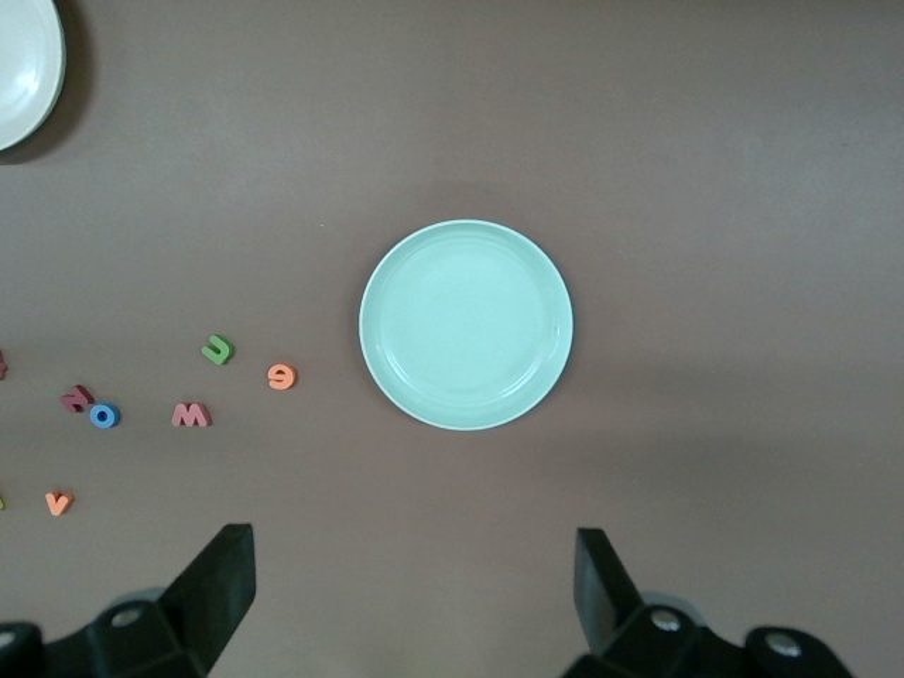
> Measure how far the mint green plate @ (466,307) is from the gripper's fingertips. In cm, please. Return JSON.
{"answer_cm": 37.4}
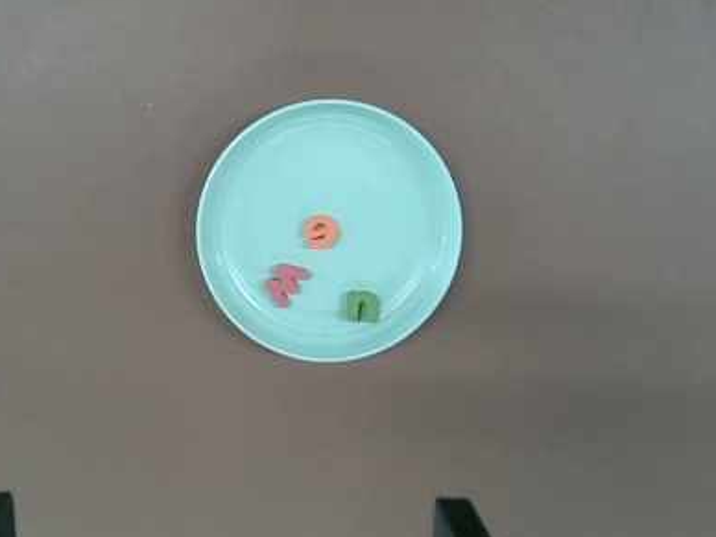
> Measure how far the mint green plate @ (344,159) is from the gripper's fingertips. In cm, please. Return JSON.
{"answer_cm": 40.5}
